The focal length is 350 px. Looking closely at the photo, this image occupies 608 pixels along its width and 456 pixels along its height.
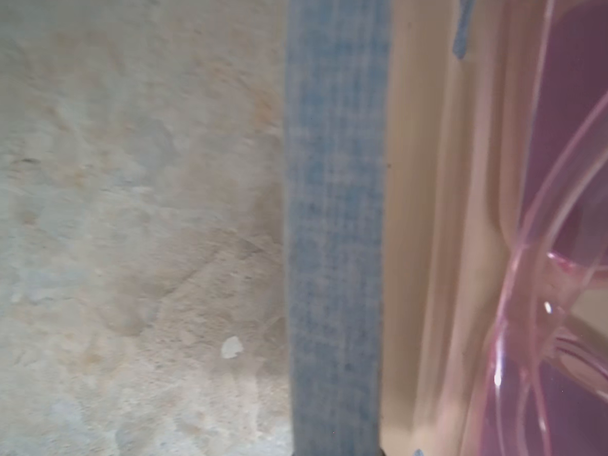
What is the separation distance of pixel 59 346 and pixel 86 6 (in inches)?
4.07

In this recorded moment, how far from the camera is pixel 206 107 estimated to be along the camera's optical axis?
0.104 metres

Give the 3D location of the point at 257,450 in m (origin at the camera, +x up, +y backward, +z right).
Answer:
(-0.078, -0.125, -0.017)

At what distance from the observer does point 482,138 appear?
0.280 ft

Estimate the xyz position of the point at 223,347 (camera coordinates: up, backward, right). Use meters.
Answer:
(-0.039, -0.119, -0.027)

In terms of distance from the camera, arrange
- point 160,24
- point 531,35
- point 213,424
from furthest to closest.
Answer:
point 213,424
point 160,24
point 531,35

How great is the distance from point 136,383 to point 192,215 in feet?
0.213

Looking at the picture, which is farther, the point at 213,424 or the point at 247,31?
the point at 213,424

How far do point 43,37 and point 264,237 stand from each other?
0.257ft

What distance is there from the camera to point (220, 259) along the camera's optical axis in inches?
4.42

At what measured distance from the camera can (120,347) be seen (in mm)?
127

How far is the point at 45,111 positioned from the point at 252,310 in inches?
3.20

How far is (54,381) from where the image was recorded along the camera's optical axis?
0.136 m

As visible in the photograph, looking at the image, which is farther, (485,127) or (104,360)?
(104,360)

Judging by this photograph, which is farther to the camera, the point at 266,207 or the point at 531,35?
the point at 266,207

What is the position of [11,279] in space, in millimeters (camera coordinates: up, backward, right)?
(-17, -129, -99)

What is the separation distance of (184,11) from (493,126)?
0.085m

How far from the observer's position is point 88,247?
0.121 metres

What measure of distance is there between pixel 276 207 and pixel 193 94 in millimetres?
37

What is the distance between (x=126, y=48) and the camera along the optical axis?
10.5 centimetres

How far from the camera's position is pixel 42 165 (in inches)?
4.62

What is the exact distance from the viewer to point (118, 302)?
0.123 m

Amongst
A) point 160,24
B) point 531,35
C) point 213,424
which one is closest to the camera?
point 531,35
